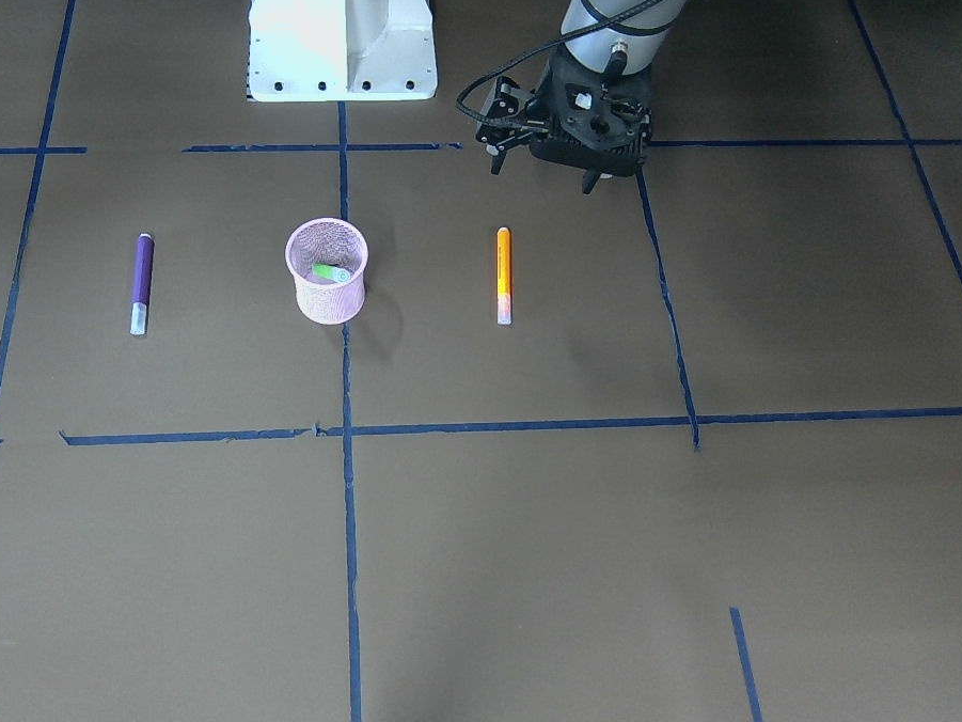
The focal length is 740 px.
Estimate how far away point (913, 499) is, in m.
0.831
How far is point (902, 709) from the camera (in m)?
0.740
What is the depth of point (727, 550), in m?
0.801
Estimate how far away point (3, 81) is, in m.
1.014
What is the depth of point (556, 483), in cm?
82.0
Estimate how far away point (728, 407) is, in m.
0.869
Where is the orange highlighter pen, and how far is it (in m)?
(504, 236), 0.941 m
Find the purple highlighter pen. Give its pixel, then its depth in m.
(143, 262), 0.901 m
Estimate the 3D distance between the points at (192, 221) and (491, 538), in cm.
53.4
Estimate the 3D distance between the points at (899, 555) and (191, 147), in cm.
97.5
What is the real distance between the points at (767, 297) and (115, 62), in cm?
93.0
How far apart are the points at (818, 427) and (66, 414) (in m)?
0.862
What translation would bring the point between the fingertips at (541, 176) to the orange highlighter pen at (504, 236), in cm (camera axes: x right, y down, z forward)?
-0.5, 2.7, 21.9
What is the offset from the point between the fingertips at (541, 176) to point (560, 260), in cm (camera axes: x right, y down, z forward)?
6.5, 5.7, 21.5
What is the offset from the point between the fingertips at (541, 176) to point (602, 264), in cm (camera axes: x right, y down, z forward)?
12.0, 6.2, 21.8
